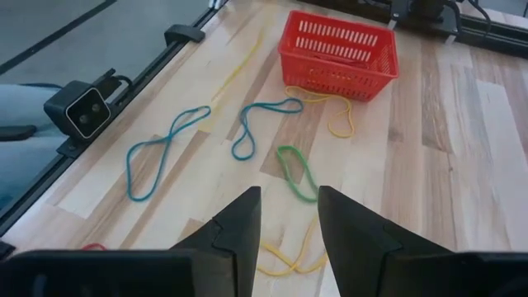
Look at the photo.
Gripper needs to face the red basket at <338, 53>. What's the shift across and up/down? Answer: Right: 10.5cm / up: 5.1cm.
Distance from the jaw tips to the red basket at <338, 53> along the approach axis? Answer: ~35.6cm.
